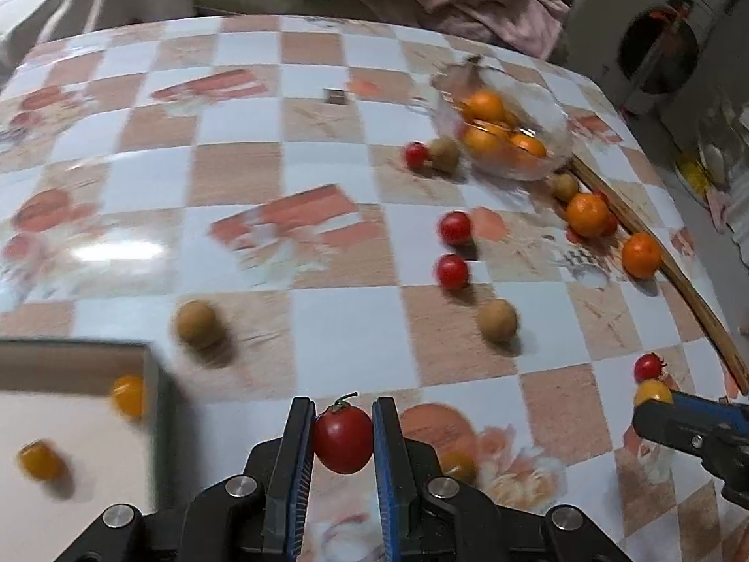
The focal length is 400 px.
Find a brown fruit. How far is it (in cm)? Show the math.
Pixel: (196, 323)
Opposite edges: (186, 302), (208, 347)
Size in the image = √((208 - 186)² + (347 - 302)²) = 50 px
Real size ≈ 2.5 cm
Distance from the camera = focal length × real size / size in the image = 400 × 2.5 / 50 = 20.0 cm
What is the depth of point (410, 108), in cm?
33.4
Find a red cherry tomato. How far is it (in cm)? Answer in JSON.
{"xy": [341, 436], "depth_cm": 10.9}
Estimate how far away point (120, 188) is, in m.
0.246
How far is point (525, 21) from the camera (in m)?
0.663
